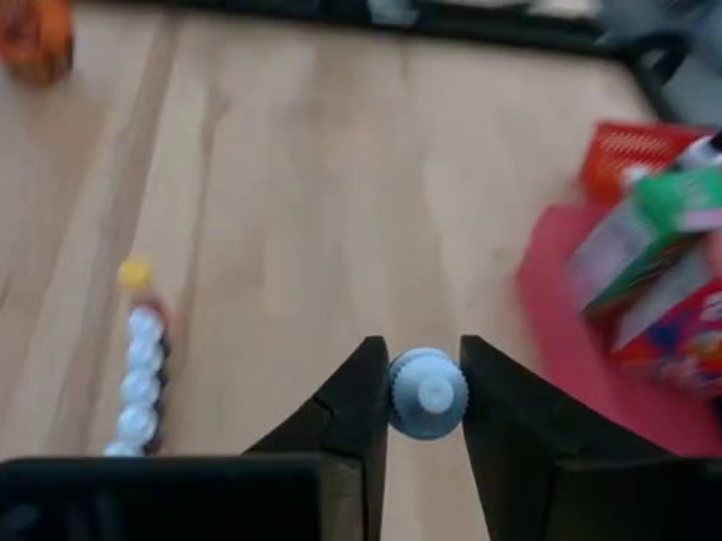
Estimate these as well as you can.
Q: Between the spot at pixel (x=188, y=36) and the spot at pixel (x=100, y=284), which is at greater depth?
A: spot at pixel (x=188, y=36)
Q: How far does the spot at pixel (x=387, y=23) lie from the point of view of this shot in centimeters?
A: 55.9
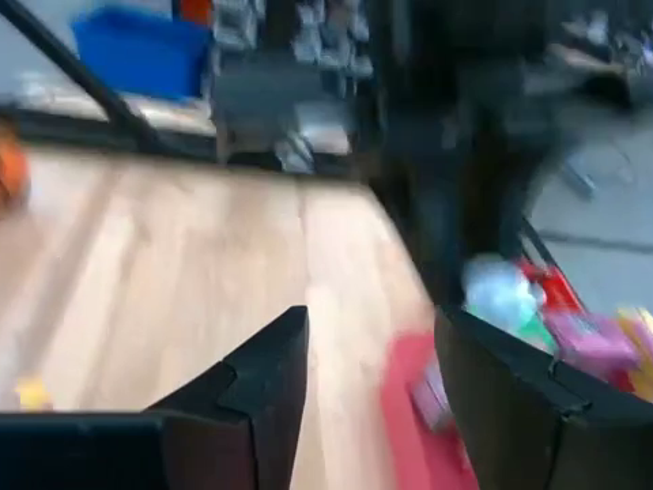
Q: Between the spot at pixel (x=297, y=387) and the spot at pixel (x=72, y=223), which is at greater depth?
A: spot at pixel (x=72, y=223)
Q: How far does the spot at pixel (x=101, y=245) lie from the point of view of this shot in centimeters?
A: 47.4
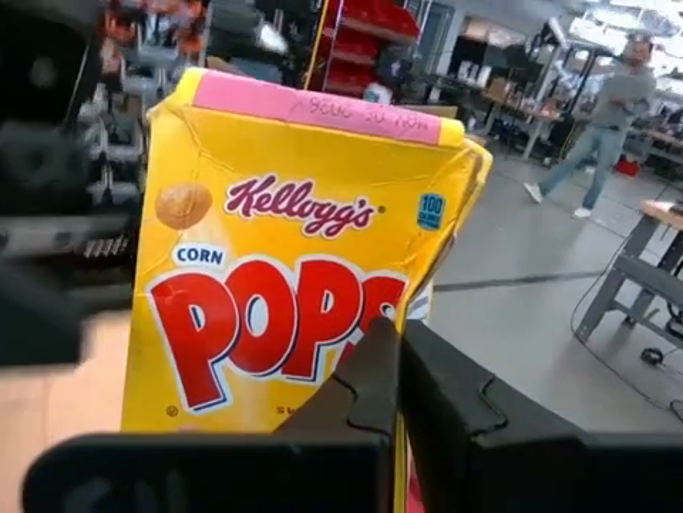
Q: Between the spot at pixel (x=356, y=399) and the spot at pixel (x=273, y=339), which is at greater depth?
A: spot at pixel (x=273, y=339)
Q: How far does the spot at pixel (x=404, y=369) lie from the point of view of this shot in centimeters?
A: 8.9
